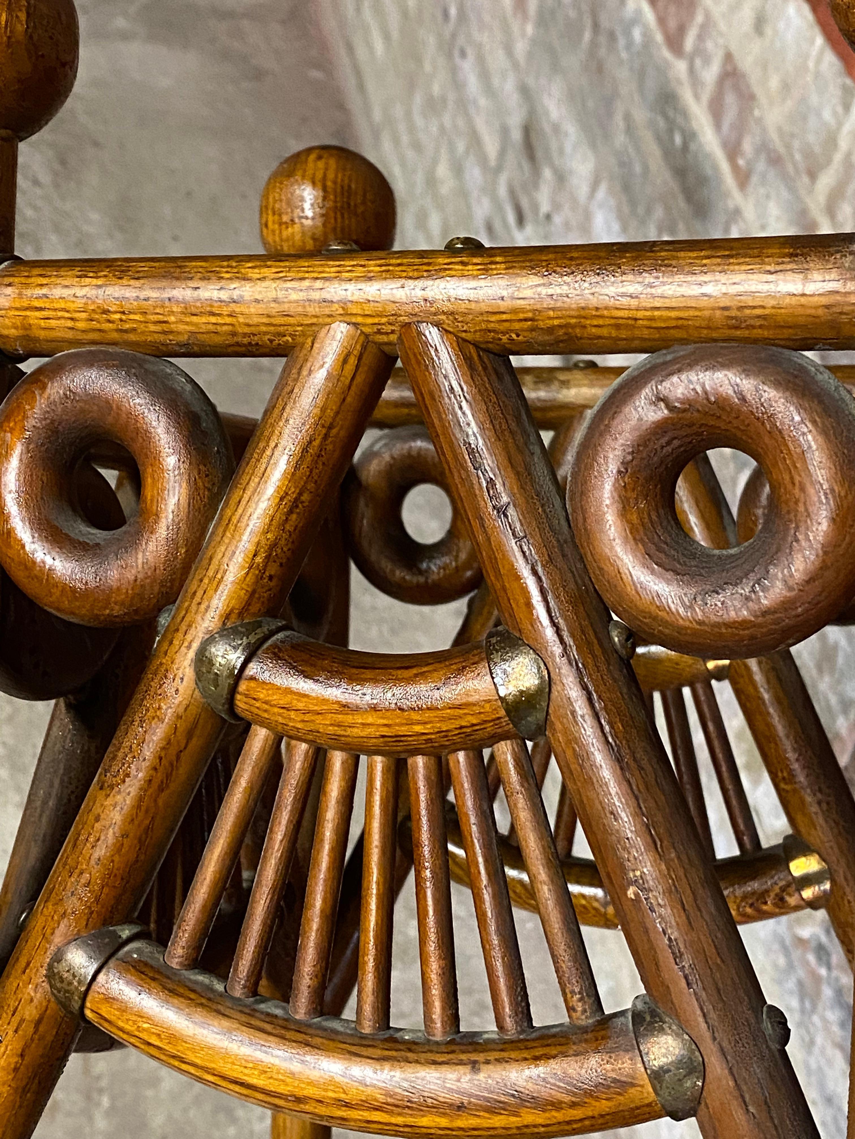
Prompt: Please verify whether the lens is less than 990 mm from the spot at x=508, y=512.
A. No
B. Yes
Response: B. Yes

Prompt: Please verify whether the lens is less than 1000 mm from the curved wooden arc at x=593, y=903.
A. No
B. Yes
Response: B. Yes

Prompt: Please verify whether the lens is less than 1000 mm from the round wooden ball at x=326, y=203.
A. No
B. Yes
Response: B. Yes

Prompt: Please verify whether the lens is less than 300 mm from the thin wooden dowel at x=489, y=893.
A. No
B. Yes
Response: A. No

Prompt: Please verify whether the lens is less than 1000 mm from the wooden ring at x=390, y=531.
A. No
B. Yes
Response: B. Yes

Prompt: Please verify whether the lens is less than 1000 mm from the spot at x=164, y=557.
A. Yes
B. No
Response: A. Yes

